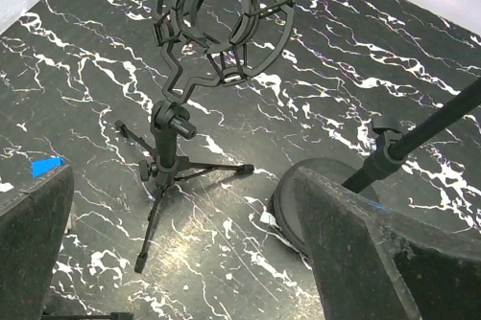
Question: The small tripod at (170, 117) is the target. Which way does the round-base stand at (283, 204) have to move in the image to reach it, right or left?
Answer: left

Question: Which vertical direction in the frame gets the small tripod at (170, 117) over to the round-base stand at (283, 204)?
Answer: down

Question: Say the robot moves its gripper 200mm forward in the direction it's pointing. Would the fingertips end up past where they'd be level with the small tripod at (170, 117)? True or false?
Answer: true

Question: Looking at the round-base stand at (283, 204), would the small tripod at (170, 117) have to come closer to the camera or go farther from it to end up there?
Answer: farther

